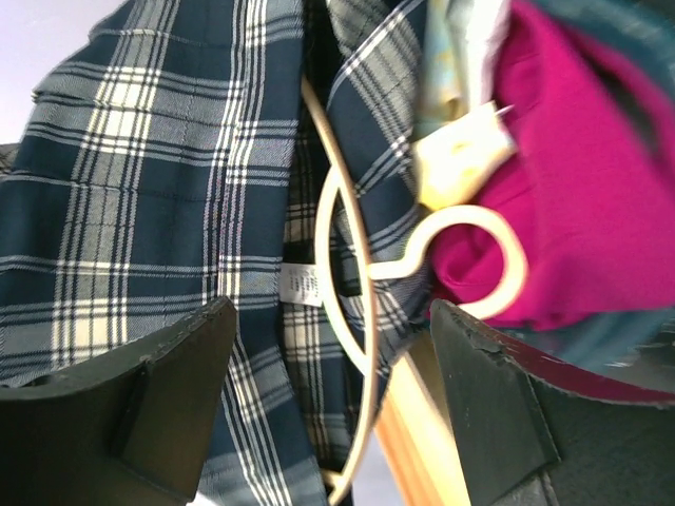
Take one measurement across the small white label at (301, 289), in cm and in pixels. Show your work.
Real span ≈ 2.8 cm
Endpoints: (301, 265), (301, 304)
Span in the image = 304 - 265 = 39 px
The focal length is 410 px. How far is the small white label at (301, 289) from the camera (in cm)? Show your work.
Depth = focal length · real span / span in the image = 410 · 2.8 / 39 = 29.4 cm
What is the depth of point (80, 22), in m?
0.646
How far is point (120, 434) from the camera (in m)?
0.070
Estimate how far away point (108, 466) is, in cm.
6.7
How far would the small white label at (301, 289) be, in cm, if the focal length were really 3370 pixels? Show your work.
Depth = focal length · real span / span in the image = 3370 · 2.8 / 39 = 241.9 cm
